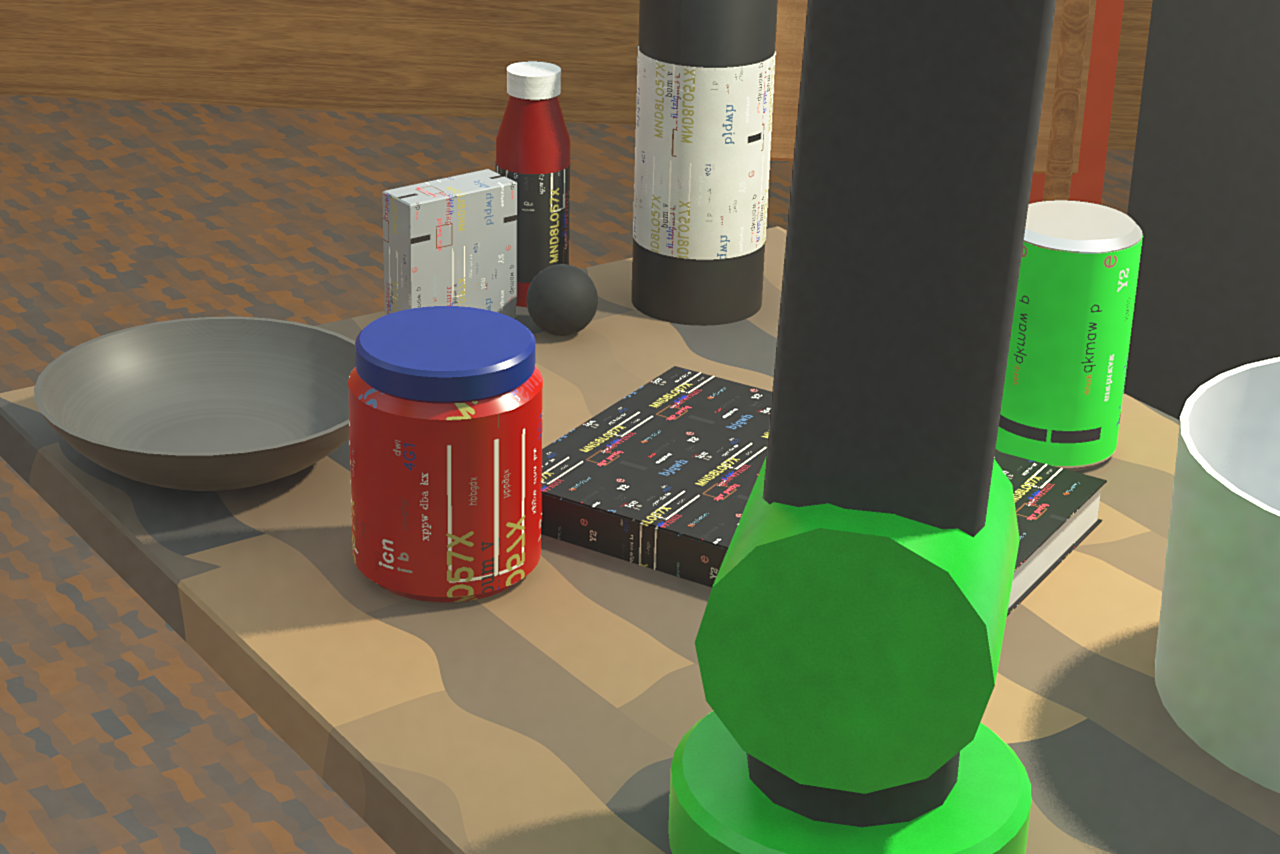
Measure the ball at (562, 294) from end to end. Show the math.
Real size ≈ 3.9 cm
Edge pixels: (562, 264), (562, 335)
Apparent size = 335 - 264 = 71 px
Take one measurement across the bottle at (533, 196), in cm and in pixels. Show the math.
Real size ≈ 12.2 cm
Edge pixels: (533, 62), (533, 278)
Apparent size = 278 - 62 = 216 px
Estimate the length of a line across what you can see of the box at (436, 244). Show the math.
Real size ≈ 7.5 cm
Edge pixels: (383, 244), (516, 244)
Apparent size = 516 - 383 = 133 px
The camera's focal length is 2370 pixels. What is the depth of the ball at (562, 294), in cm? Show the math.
Depth = focal length × real size / apparent size = 2370 × 3.9 / 71 = 130.2 cm
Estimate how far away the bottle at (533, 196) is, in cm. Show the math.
Depth = focal length × real size / apparent size = 2370 × 12.2 / 216 = 133.9 cm
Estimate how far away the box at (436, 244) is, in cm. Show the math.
Depth = focal length × real size / apparent size = 2370 × 7.5 / 133 = 133.6 cm
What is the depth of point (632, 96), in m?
4.565
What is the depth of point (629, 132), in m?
4.548
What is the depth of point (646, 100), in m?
1.308
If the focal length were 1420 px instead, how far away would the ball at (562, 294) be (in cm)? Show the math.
Depth = focal length × real size / apparent size = 1420 × 3.9 / 71 = 78.0 cm
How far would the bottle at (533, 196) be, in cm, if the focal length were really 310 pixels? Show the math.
Depth = focal length × real size / apparent size = 310 × 12.2 / 216 = 17.5 cm
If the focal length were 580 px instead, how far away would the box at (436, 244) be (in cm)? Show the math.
Depth = focal length × real size / apparent size = 580 × 7.5 / 133 = 32.7 cm
